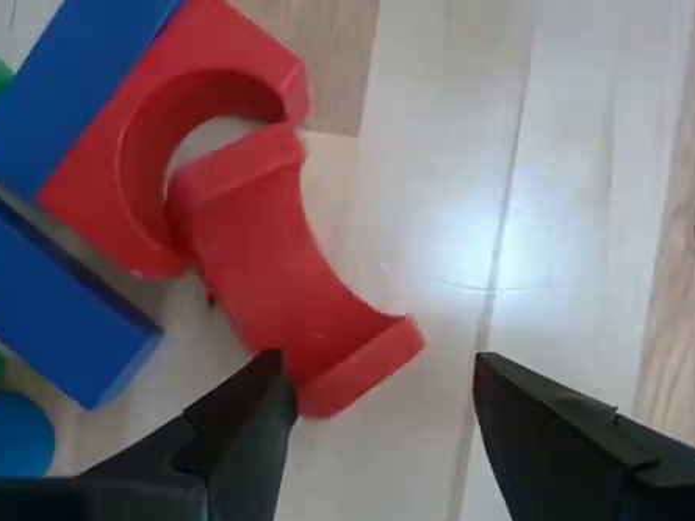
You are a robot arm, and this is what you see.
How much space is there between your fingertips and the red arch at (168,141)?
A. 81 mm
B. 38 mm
A
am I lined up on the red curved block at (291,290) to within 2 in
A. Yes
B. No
A
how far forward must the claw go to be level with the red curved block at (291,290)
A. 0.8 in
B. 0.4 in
B
